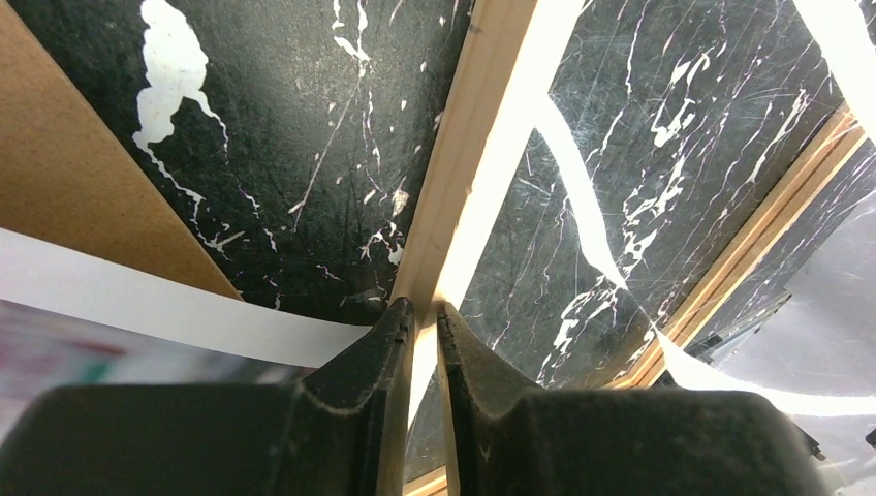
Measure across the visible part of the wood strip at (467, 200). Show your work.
Real size ≈ 2.4 cm
Edges: (423, 183), (497, 213)
Size in the image = sqrt((497 - 423)^2 + (213 - 183)^2) = 80 px
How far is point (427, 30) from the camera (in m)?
0.11
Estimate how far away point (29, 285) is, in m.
0.08
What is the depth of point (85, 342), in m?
0.09
